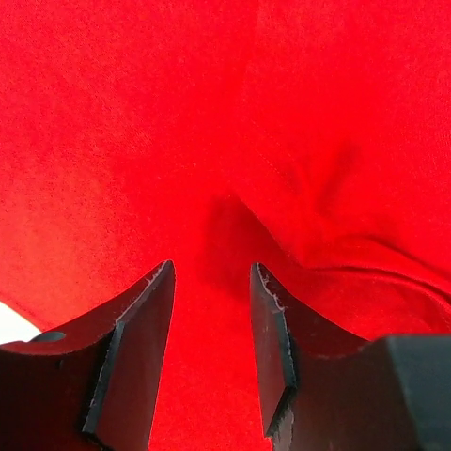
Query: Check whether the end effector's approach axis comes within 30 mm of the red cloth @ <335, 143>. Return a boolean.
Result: False
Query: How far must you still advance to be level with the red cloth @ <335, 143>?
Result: Estimated 4.0 cm.
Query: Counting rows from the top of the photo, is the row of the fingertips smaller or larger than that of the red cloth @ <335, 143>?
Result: The row number is larger for the fingertips.
